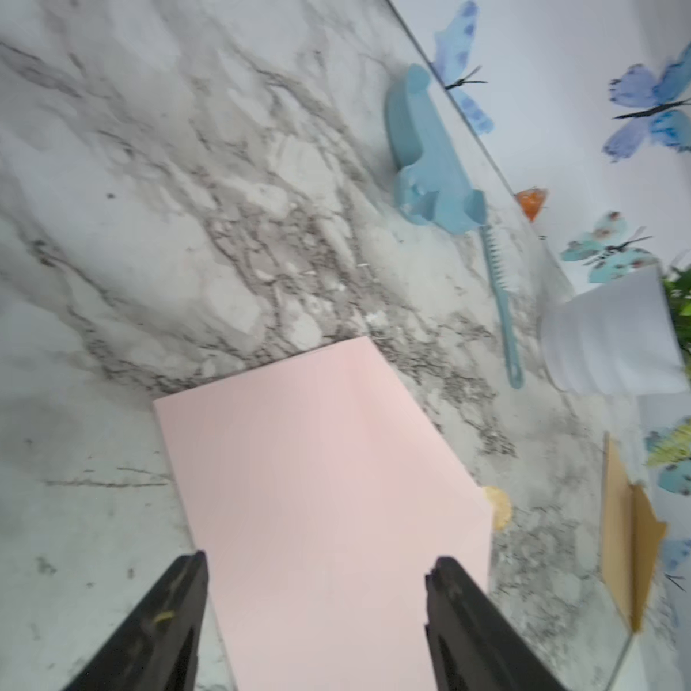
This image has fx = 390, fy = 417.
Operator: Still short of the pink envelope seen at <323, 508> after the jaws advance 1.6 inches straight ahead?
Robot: Yep.
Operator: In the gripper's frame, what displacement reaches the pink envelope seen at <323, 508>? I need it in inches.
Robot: 0.2 inches right, 2.5 inches down, 3.0 inches forward.
